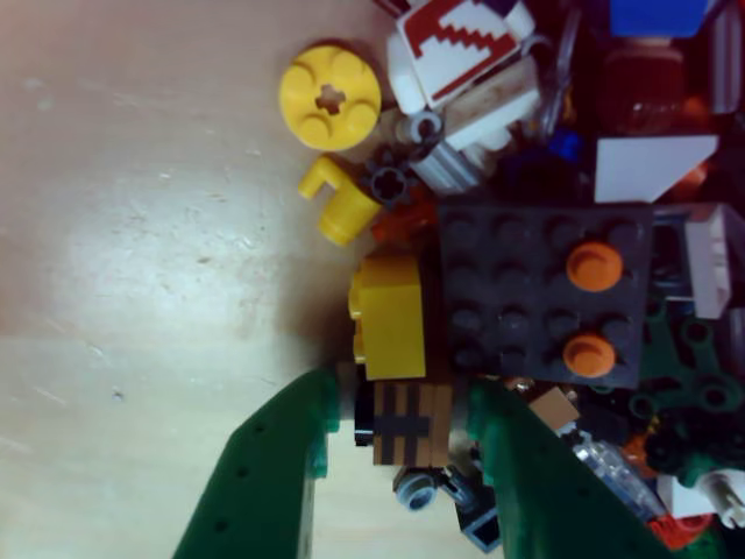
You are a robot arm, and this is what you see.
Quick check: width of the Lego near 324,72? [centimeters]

2.7 centimeters, roughly.

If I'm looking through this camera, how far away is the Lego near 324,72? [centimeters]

10.6 centimeters, roughly.

